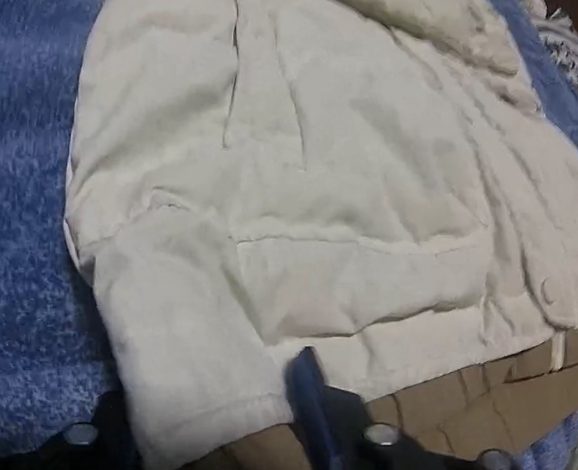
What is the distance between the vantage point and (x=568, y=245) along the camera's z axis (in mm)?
247

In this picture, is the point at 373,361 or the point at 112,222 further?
the point at 373,361

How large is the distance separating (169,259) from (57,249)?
0.142 ft

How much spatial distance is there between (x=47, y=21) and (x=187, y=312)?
0.544 feet

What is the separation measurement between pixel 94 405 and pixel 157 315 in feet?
0.139

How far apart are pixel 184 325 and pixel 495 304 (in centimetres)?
17.4

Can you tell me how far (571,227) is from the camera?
0.263 metres

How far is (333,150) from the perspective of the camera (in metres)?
0.177

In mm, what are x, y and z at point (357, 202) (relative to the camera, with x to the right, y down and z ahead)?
(30, -15, 171)

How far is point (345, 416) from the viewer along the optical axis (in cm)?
8.4

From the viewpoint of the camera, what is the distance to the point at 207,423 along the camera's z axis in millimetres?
85

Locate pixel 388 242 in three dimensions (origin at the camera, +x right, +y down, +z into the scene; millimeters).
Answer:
(46, 3, 176)

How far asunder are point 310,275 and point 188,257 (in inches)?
1.96

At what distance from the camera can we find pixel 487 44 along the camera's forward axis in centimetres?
37.2

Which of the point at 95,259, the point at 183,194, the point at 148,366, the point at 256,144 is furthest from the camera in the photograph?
the point at 256,144

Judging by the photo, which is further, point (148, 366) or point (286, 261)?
point (286, 261)

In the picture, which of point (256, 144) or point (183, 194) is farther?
point (256, 144)

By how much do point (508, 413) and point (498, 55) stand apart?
1.263ft

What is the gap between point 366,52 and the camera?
0.236 m

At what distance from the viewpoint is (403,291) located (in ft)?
0.544

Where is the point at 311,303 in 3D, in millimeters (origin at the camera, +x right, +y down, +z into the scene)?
(9, 25, 147)

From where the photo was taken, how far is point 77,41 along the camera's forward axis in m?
0.155

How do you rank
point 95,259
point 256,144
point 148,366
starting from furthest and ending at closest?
1. point 256,144
2. point 95,259
3. point 148,366
